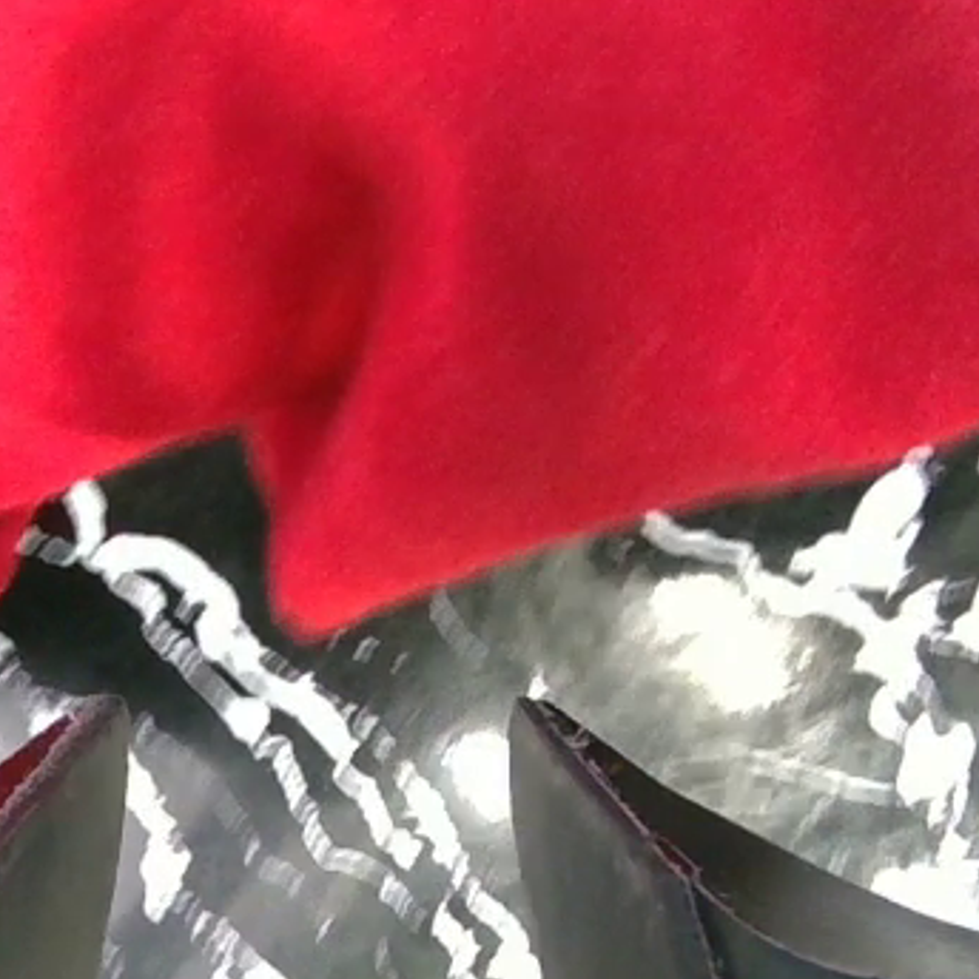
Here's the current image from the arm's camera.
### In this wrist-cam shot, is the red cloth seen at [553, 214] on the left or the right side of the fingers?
Right

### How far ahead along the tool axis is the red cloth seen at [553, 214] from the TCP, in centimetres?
Roughly 0.9 centimetres

